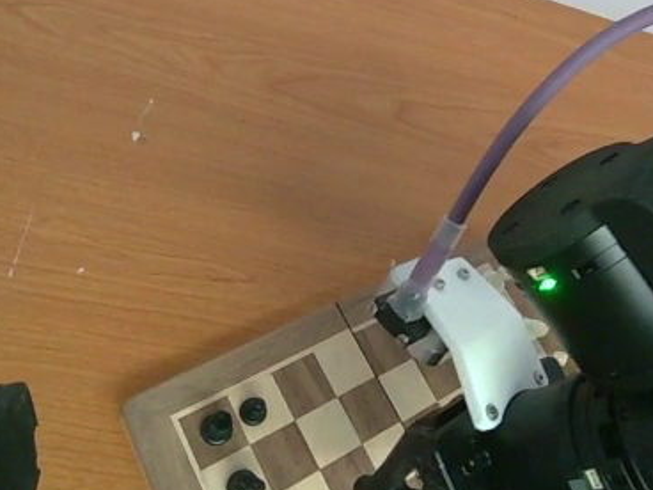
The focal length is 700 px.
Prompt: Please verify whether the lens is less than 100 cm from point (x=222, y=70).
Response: yes

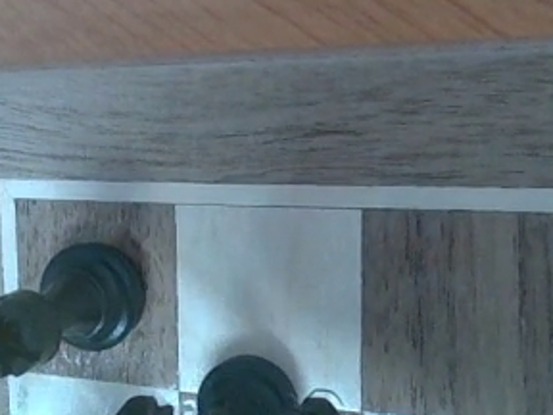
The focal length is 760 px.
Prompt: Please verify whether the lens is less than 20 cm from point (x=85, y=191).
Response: yes

